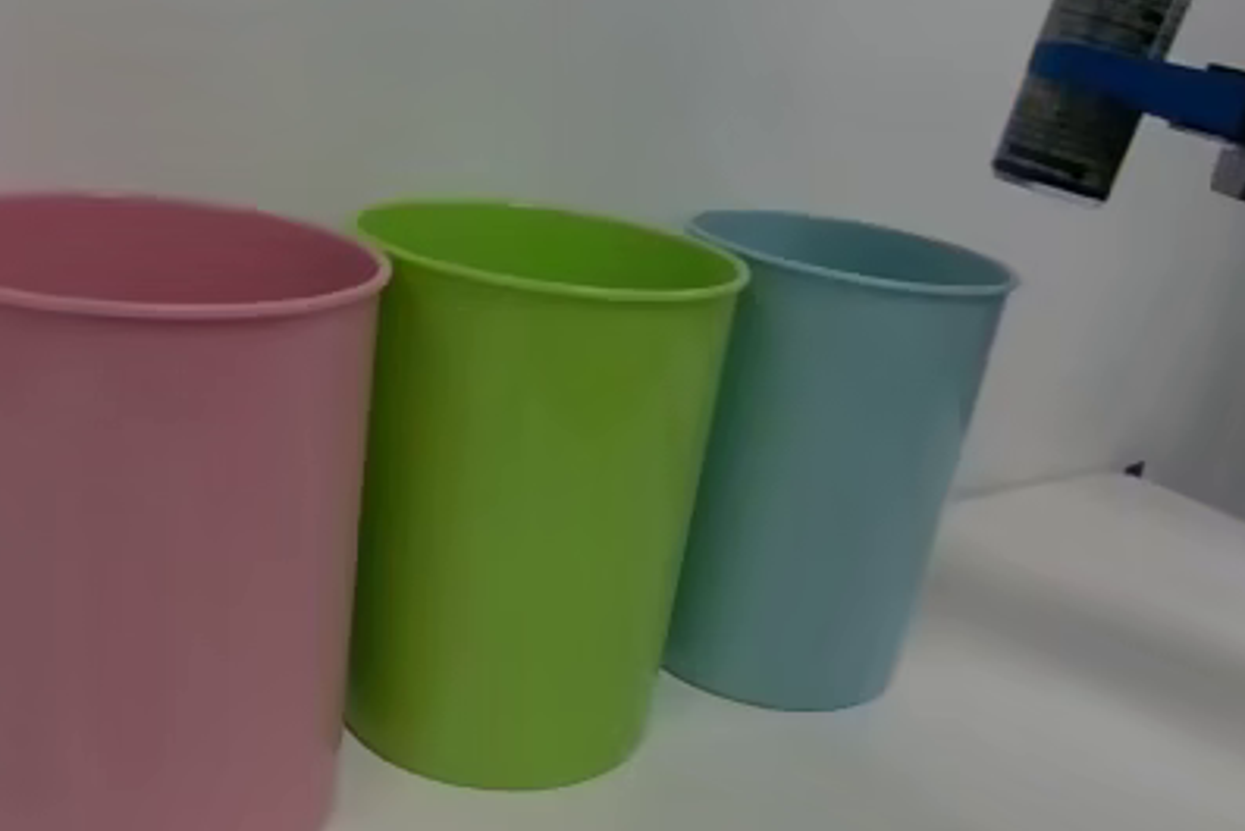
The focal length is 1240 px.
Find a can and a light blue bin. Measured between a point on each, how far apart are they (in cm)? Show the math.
Can: pixel (1117, 1), depth ≈ 45.8 cm
Light blue bin: pixel (823, 453), depth ≈ 54.8 cm
Gap in the image plane ≈ 18.7 cm
Depth gap = 54.8 − 45.8 = 9.0 cm
Total distance = √(gap in the image plane² + depth gap²) = √(18.7² + 9.0²) = 20.8 cm
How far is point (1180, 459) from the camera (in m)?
1.14
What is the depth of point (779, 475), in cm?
55.7
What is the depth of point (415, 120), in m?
0.56
